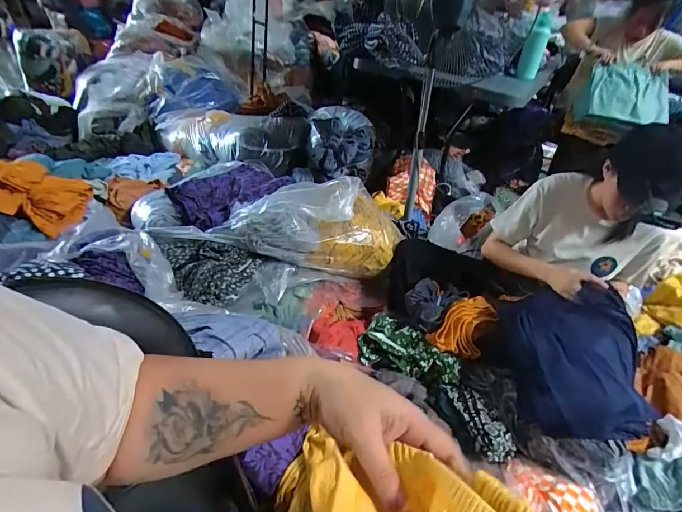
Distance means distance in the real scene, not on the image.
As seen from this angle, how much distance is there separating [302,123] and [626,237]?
1.481 m

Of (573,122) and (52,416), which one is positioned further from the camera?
(573,122)

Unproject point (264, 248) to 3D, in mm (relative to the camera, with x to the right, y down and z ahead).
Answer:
(-237, -23, 1149)

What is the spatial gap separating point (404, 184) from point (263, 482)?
1575mm

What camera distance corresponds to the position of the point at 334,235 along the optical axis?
1200 millimetres

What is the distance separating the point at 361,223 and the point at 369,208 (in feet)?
0.375

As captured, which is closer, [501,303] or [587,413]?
[587,413]

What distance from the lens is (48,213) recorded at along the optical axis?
1.407 m

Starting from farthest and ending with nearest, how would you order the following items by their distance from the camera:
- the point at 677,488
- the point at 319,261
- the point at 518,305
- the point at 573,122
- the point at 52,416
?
the point at 573,122, the point at 319,261, the point at 518,305, the point at 677,488, the point at 52,416

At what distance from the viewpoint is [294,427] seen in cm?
30.9

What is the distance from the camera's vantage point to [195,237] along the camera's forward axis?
1.196m

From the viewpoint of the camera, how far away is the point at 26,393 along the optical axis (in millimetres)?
175

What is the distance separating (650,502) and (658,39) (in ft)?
7.202

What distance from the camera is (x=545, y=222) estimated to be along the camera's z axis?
3.751 ft

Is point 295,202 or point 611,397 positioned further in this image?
point 295,202

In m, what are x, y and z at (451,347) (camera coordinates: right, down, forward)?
(0.311, 0.256, 1.044)

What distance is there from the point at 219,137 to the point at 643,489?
6.381 feet

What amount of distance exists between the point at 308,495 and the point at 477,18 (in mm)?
1971

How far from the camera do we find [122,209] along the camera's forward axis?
1499 millimetres

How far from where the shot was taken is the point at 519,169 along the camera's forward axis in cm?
219.0

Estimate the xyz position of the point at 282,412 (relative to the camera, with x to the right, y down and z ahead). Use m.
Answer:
(-0.048, 0.127, 0.301)

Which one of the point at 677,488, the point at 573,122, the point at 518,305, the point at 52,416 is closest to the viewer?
the point at 52,416

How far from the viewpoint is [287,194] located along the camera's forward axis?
1.194 m
